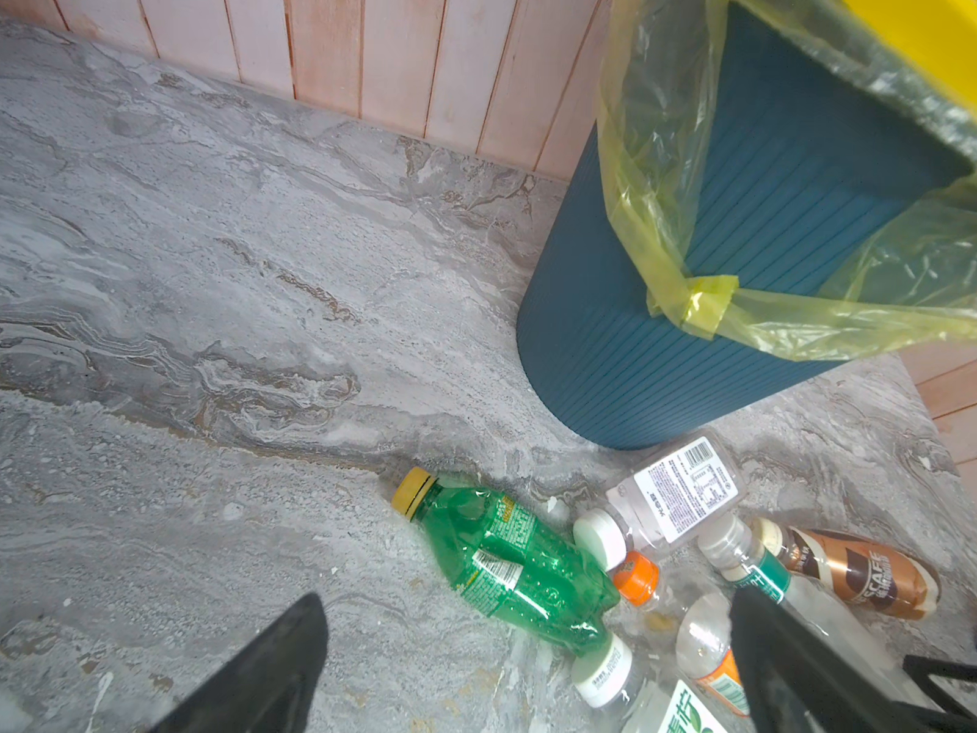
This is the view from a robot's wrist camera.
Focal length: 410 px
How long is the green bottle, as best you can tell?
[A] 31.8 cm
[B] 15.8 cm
B
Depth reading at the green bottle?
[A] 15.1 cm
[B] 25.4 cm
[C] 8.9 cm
B
